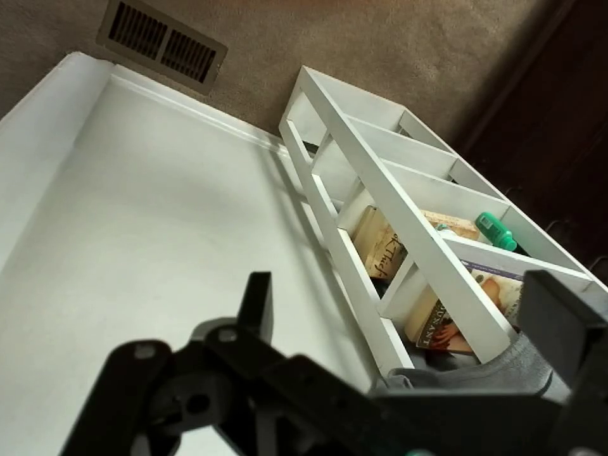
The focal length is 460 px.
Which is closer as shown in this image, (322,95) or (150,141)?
(150,141)

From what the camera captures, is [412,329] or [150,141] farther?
[150,141]

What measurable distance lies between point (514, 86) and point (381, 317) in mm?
945

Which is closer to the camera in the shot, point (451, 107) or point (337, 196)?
point (337, 196)

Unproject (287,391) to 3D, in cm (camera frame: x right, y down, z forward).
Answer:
(-0.3, 3.1, 8.7)

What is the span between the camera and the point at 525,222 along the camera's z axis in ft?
2.798

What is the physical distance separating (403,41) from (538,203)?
566 millimetres

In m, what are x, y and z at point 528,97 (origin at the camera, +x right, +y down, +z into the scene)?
(0.593, -0.346, 1.219)

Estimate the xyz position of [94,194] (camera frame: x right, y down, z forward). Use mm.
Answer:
(-289, -47, 649)

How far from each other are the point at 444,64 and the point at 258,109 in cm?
54.5

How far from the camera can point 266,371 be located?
9.4cm

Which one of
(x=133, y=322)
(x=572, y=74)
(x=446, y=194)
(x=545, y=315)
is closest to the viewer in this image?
(x=545, y=315)

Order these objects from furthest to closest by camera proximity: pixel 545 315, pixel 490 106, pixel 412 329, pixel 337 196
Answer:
pixel 490 106 > pixel 337 196 > pixel 412 329 > pixel 545 315

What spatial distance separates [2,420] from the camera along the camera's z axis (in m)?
0.338

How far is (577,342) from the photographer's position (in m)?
0.127

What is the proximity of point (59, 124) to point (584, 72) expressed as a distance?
1.126 m

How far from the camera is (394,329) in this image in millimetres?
630

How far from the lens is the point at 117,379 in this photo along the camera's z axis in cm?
9.8

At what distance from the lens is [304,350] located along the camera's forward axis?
0.575m

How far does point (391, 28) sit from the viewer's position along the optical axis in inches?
49.27

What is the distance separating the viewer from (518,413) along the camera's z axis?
0.295ft

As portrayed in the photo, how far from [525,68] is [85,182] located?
1156mm

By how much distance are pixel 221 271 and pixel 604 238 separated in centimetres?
78.1
